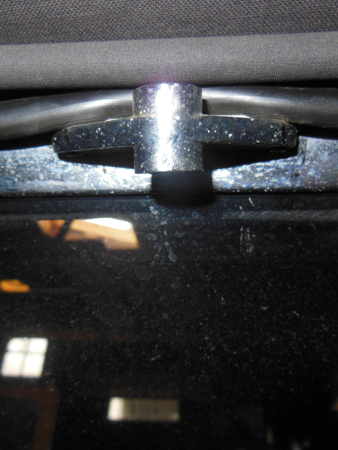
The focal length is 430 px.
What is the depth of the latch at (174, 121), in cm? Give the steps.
Opposite edges: (53, 136), (296, 136)
Actual span ≈ 6.8 cm
Span in pixels = 296 - 53 = 243 px
Distance from the camera = focal length × actual span / span in pixels = 430 × 6.8 / 243 = 12.0 cm
